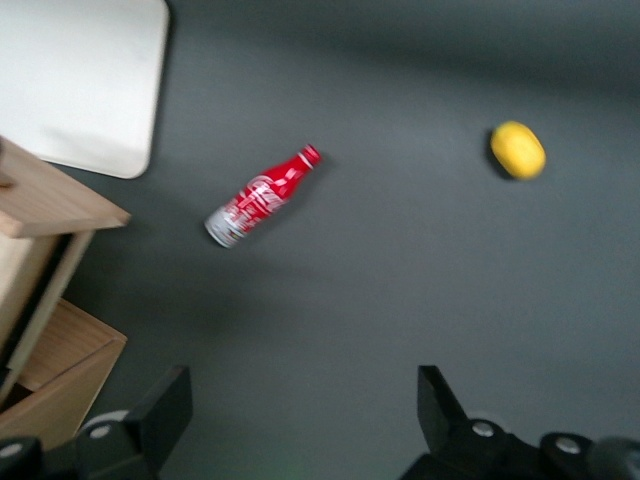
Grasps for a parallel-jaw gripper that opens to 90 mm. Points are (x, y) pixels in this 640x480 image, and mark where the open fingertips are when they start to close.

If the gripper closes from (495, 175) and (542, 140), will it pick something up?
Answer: Yes

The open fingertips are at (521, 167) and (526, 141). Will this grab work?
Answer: No

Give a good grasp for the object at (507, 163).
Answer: [[487, 168], [543, 139]]

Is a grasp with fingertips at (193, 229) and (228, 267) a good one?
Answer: No

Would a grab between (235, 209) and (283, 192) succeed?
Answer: No

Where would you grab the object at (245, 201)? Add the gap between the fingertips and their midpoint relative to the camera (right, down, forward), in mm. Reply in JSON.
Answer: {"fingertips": [[250, 174], [282, 214]], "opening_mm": 73, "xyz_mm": [-84, -67, 560]}

